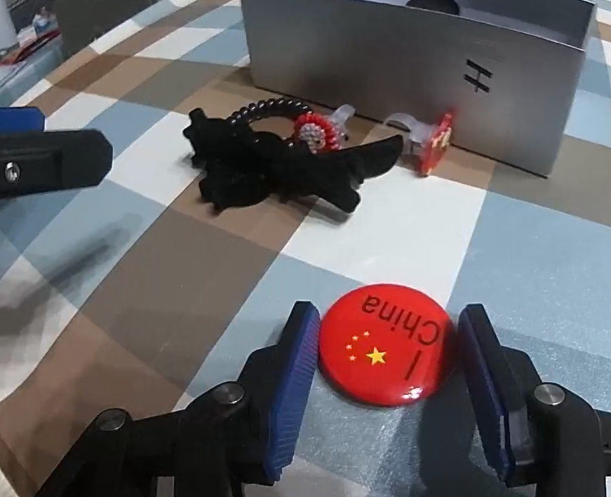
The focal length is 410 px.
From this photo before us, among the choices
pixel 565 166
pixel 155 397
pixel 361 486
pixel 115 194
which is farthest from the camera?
pixel 115 194

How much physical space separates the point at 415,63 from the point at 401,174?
0.168 ft

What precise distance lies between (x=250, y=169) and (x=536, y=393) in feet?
0.445

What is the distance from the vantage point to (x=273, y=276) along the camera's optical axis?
14.9 cm

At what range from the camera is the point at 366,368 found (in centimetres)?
11.3

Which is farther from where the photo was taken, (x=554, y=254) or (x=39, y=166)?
(x=554, y=254)

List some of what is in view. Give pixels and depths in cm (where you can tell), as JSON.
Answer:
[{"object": "black beaded bracelet", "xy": [273, 109]}, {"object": "round red badge", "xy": [386, 355], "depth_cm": 11.5}, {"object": "open grey box", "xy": [413, 57], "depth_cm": 16.3}]

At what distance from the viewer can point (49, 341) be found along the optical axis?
143 mm

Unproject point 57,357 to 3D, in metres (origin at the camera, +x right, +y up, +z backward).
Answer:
(-0.100, -0.044, -0.138)

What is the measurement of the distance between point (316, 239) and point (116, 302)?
0.085 metres

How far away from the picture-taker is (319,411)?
0.379 feet

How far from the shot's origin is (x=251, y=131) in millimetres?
167

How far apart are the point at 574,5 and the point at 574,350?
193 mm

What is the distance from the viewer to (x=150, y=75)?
284mm

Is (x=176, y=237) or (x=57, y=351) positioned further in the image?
(x=176, y=237)

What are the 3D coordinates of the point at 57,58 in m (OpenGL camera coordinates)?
(-0.577, 0.388, -0.725)

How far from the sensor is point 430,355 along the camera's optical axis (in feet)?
0.372

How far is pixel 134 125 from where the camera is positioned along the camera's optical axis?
23.7 cm
